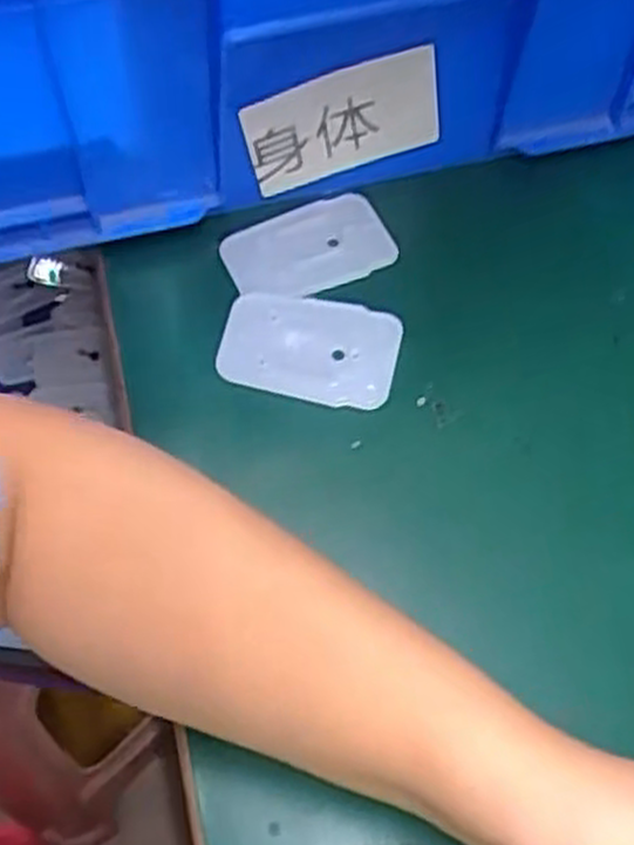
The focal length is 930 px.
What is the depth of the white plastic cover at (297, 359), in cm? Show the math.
Opposite edges: (224, 327), (396, 369)
Actual size ≈ 7.1 cm
Size in the image = sqrt((396 - 224)^2 + (369 - 327)^2) = 177 px
Depth = focal length * actual size / size in the image = 930 * 7.1 / 177 = 37.3 cm
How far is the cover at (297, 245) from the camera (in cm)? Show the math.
Opposite edges: (231, 279), (383, 224)
Actual size ≈ 6.9 cm
Size in the image = sqrt((383 - 231)^2 + (279 - 224)^2) = 162 px
Depth = focal length * actual size / size in the image = 930 * 6.9 / 162 = 39.6 cm
